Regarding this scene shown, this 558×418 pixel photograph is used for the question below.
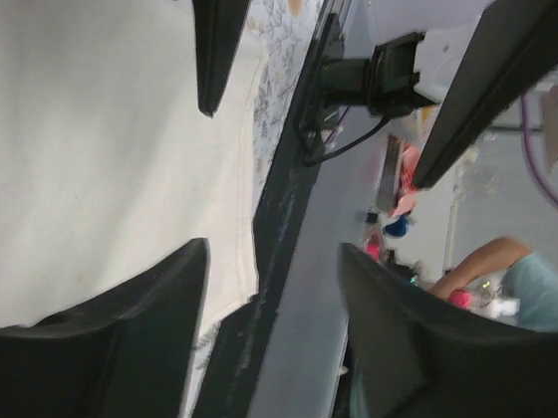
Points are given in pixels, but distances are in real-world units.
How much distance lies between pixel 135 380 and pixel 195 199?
8.36 inches

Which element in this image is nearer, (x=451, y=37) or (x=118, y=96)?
(x=118, y=96)

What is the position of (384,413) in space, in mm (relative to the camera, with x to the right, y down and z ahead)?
(27, 53, 102)

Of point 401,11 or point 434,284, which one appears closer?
point 401,11

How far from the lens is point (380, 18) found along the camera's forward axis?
740 millimetres

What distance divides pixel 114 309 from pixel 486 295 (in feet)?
3.500

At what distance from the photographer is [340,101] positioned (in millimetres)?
505

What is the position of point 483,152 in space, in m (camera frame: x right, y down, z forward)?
(1.454, -0.401, 2.765)

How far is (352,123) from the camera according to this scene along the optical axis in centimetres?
68.7

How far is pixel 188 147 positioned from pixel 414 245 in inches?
87.29

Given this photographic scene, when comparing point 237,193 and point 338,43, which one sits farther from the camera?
point 338,43

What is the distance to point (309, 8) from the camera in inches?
18.15

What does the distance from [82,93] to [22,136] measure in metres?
0.040

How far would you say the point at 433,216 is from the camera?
2.359m

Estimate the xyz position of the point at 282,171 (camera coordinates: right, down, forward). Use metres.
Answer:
(0.004, -0.043, 0.447)

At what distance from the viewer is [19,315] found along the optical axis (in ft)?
0.600

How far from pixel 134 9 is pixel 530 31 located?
0.207 meters

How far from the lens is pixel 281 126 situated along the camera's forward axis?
1.410 ft

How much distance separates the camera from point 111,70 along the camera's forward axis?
0.214 m

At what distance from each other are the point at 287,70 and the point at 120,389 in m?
0.396

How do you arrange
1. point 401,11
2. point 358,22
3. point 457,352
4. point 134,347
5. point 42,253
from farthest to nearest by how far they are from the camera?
point 401,11
point 358,22
point 42,253
point 134,347
point 457,352

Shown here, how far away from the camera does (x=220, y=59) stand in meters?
0.138

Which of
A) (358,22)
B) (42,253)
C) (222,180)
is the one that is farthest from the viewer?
(358,22)
